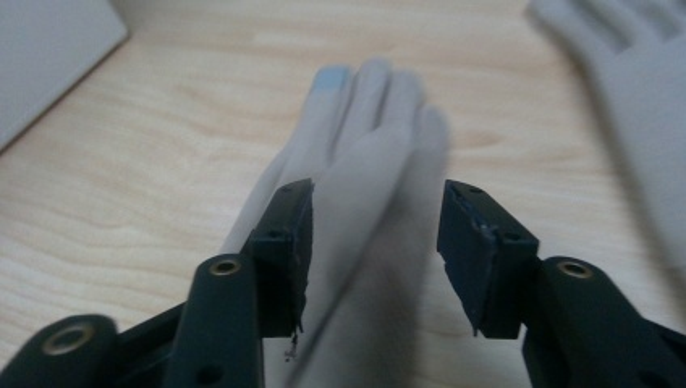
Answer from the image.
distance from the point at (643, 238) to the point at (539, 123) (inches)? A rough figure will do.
3 inches.

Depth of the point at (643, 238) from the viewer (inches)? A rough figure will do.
5 inches.

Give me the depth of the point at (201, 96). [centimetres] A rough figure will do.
21 centimetres.

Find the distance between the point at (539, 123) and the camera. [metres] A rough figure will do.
0.17 metres.

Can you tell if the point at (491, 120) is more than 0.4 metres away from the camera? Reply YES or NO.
NO.

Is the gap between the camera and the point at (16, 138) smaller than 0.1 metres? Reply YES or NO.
NO.

